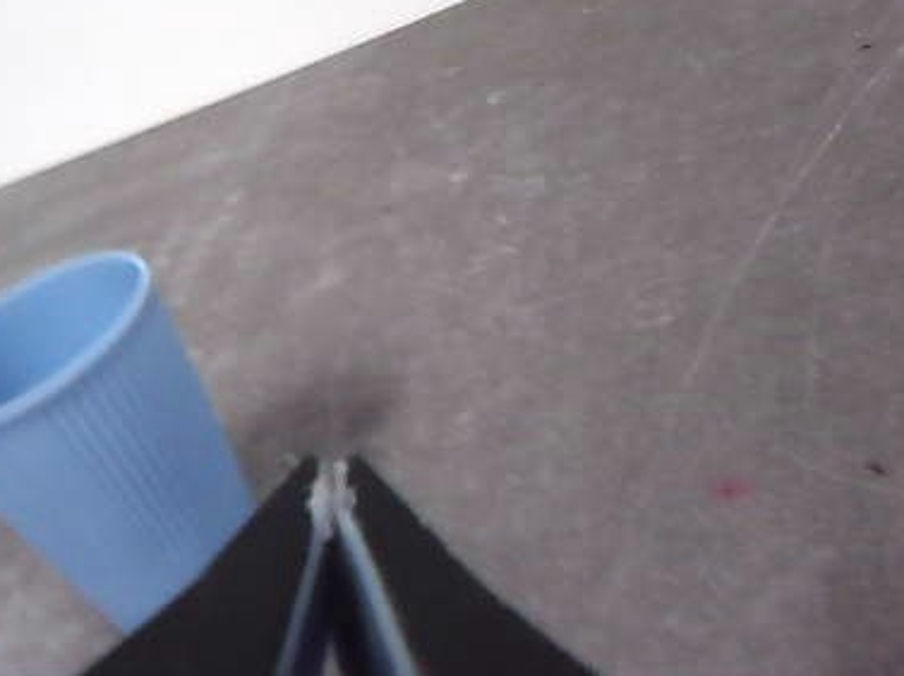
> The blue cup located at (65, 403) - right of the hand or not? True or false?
false
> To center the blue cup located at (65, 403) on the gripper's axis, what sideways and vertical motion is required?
It's 70 mm to the left and 62 mm down.
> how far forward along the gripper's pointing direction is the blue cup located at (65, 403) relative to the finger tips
Estimated 137 mm.
